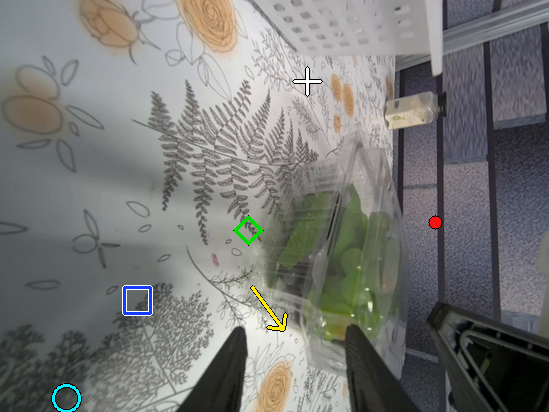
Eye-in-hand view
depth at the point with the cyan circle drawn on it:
3.4 in.
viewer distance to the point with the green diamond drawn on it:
6.0 in.
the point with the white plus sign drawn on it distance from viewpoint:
8.4 in.
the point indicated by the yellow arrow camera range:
7.2 in.
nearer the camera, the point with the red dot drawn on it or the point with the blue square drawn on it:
The point with the blue square drawn on it.
